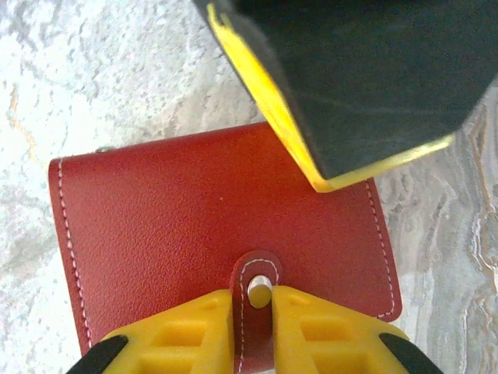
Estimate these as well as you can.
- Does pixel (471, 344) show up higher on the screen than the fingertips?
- no
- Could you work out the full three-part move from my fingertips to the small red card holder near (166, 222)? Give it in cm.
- 3 cm to the left, 2 cm up and 1 cm forward
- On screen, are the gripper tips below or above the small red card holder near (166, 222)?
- below
